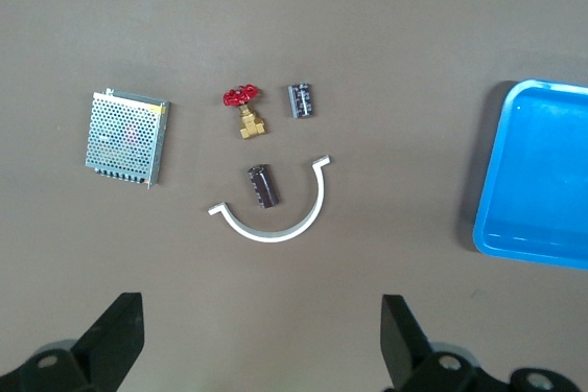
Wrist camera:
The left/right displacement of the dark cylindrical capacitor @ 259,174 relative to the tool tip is 3 cm to the left.
